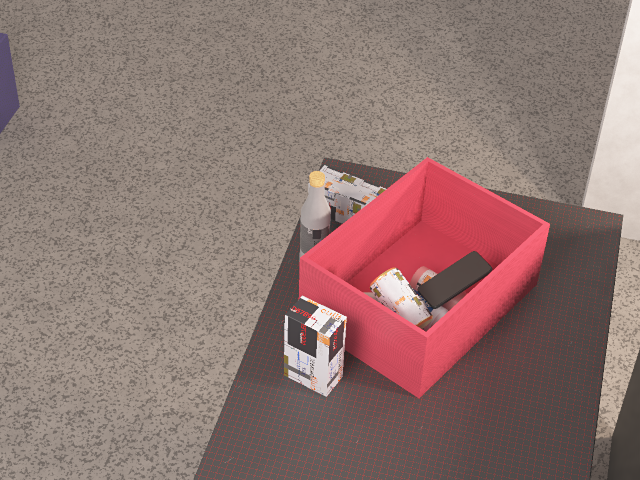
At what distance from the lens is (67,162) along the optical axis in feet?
12.991

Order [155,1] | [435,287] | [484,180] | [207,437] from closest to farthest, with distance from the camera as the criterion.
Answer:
[435,287] < [207,437] < [484,180] < [155,1]

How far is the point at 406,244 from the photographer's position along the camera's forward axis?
8.637 ft

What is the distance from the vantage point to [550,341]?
2.451m

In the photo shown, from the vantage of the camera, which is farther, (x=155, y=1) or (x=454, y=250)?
(x=155, y=1)

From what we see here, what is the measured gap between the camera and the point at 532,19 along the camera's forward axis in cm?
462.6

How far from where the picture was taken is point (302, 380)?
2.344 meters

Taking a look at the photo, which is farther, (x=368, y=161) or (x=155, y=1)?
(x=155, y=1)

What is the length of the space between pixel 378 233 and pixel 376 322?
0.301m

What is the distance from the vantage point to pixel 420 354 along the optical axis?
2261 millimetres

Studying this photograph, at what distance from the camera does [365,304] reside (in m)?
2.293

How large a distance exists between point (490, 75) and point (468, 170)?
1.729 feet

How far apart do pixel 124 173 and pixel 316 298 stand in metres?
1.685

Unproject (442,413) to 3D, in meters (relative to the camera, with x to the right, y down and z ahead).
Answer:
(0.227, 0.321, 2.314)

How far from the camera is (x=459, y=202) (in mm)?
2574

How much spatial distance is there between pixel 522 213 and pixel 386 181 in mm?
409

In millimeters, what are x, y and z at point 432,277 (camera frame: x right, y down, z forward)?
(221, 74, 2458)
